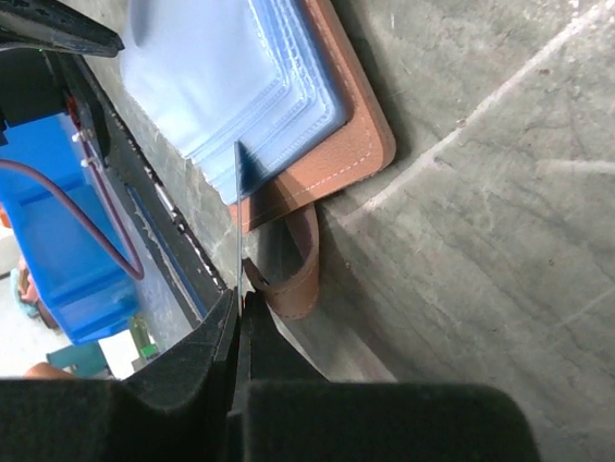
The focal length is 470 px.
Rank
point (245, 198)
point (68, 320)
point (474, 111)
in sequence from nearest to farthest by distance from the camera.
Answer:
1. point (474, 111)
2. point (245, 198)
3. point (68, 320)

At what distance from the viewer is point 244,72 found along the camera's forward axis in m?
0.116

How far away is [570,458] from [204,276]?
0.220 meters

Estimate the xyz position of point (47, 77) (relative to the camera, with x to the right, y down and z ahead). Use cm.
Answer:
(-22.5, -13.2, 38.9)

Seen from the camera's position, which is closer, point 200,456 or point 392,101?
point 200,456

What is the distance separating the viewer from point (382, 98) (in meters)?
0.095

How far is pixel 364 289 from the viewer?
5.05 inches

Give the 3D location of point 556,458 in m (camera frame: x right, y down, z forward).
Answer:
(0.047, 0.043, 0.093)

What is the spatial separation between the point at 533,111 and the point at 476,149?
0.040ft

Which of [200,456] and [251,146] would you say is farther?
[251,146]

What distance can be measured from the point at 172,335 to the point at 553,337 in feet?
1.512

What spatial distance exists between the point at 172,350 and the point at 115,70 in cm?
23.6

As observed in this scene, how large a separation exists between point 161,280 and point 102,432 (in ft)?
1.300

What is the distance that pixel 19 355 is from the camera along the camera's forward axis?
2681 mm

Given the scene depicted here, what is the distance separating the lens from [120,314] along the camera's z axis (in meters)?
0.708

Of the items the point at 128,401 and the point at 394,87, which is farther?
the point at 394,87

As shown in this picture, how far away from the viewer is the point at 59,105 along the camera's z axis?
1.329 feet

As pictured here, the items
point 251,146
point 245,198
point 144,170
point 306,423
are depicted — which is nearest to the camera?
point 306,423

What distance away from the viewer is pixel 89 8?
27.0cm

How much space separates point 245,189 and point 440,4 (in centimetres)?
8.2

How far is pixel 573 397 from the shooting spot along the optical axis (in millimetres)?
84

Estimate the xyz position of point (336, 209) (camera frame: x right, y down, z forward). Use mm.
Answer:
(7, -5, 125)

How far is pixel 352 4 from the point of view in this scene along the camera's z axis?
3.61 inches
